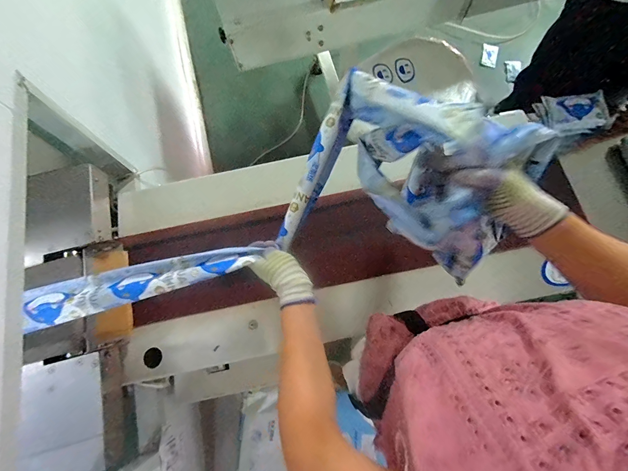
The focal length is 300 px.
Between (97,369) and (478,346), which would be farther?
(97,369)

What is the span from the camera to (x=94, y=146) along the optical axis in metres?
0.725

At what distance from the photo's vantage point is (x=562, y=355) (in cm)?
22.3

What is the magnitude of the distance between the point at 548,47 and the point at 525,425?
964 millimetres

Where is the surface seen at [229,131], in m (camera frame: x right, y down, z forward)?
(-0.460, -0.565, 1.657)

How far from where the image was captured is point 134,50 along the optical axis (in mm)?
1142

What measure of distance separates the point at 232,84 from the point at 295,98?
33.8 cm

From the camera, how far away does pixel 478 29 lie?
1607 mm

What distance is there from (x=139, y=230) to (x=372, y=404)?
0.596 metres

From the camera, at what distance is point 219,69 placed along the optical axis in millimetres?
1672

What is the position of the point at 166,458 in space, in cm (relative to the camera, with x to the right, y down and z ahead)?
(-32.3, 48.8, 66.1)

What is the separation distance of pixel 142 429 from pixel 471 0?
1464 mm

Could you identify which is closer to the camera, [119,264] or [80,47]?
[119,264]

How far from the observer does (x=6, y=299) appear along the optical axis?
1.384 feet

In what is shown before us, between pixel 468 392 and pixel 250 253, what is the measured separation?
379mm

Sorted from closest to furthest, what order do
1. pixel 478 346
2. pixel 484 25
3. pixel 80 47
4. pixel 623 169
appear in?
pixel 478 346 → pixel 623 169 → pixel 80 47 → pixel 484 25

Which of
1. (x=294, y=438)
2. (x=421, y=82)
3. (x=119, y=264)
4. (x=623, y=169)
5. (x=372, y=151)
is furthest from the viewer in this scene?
(x=421, y=82)

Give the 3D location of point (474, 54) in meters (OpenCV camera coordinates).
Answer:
(0.880, -0.989, 1.656)

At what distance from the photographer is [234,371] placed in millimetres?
726

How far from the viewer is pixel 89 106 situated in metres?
0.784

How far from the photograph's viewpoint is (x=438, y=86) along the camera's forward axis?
1073mm

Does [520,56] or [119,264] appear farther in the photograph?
[520,56]

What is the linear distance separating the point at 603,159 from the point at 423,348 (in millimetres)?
779
